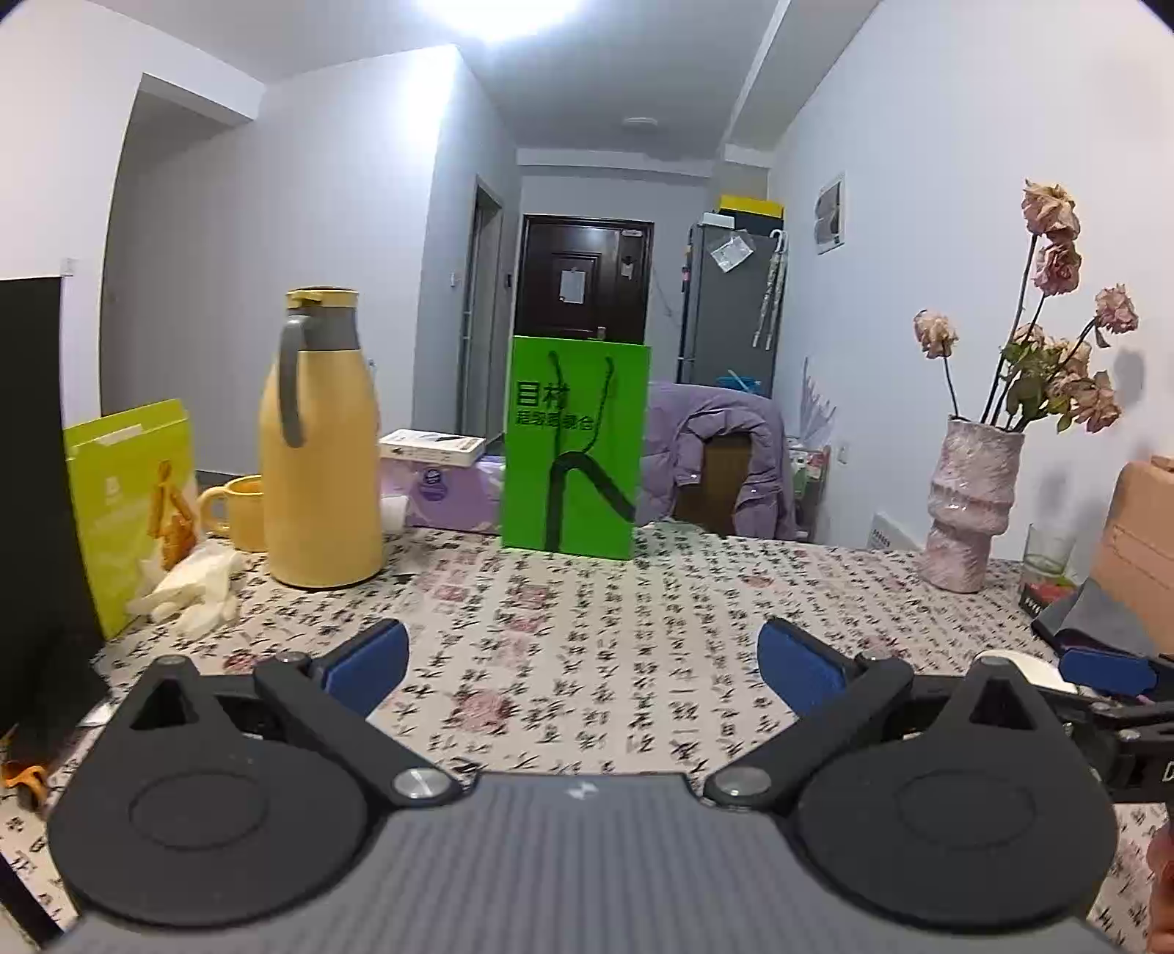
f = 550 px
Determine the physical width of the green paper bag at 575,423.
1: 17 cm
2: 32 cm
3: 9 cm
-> 1
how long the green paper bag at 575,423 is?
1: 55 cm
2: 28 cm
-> 2
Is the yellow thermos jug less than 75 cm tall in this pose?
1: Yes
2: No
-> 1
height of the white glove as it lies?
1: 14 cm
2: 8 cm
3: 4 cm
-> 3
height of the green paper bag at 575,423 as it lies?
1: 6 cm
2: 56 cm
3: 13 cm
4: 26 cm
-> 4
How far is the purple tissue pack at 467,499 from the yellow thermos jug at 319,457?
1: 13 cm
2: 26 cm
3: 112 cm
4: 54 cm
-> 2
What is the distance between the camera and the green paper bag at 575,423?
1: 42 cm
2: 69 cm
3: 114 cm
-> 2
